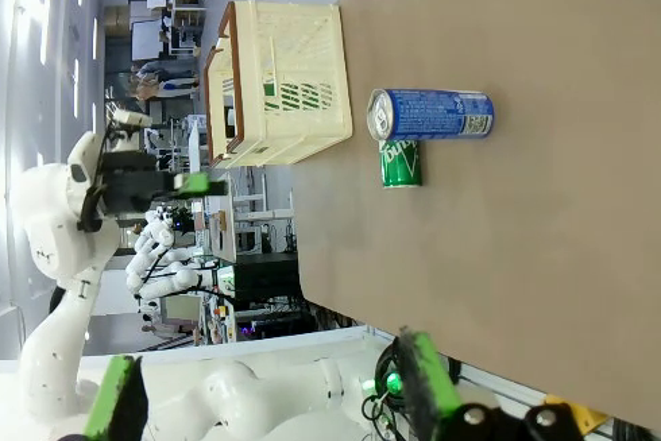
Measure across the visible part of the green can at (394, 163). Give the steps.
Real span: about 5.1 cm
Edges: (380, 165), (418, 162)
Apparent span = sqrt((418 - 380)^2 + (165 - 162)^2) = 38 px
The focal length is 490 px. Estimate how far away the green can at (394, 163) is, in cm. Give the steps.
Depth = focal length * real span / apparent span = 490 * 5.1 / 38 = 65.8 cm
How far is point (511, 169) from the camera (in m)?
0.465
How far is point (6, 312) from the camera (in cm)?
337.3
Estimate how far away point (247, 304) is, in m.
3.315
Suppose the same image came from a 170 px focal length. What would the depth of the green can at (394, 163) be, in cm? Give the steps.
Depth = focal length * real span / apparent span = 170 * 5.1 / 38 = 22.8 cm
